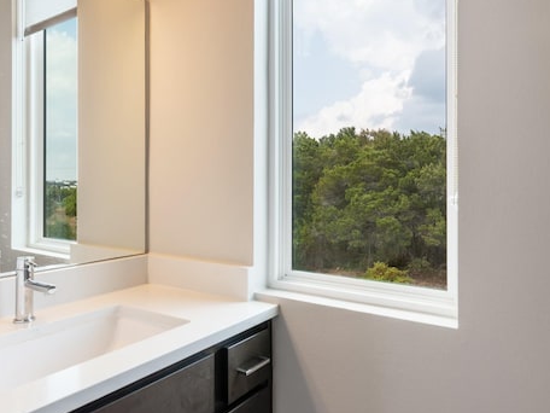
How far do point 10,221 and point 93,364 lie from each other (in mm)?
589

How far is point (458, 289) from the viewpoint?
1.03 metres

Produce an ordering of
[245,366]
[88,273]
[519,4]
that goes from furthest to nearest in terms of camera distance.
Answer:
1. [88,273]
2. [245,366]
3. [519,4]

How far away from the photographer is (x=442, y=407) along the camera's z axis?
3.41ft

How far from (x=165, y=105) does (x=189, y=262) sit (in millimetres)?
582

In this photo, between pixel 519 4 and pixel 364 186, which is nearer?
pixel 519 4

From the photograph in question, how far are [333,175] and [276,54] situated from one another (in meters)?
0.46

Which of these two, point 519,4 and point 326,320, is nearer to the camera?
point 519,4

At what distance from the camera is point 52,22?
129 cm

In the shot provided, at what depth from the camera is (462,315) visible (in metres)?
1.02

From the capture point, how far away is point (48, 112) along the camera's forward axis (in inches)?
50.9

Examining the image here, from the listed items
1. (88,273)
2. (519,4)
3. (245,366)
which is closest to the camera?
(519,4)

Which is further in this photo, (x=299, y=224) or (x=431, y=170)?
(x=299, y=224)

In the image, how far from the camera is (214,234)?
4.65 ft

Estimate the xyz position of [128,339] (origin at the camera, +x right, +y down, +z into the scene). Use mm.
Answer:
(-426, 386, 1204)

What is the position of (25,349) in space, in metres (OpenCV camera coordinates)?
(-0.63, 0.36, 1.04)

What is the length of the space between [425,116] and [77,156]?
1123mm

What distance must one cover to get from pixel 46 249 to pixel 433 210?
117 cm

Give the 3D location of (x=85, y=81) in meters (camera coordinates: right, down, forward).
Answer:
(-0.65, -0.43, 1.39)

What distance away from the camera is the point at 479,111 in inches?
38.9

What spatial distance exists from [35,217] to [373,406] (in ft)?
3.68

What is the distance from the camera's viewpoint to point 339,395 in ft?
3.87

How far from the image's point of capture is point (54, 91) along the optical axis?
1307 millimetres
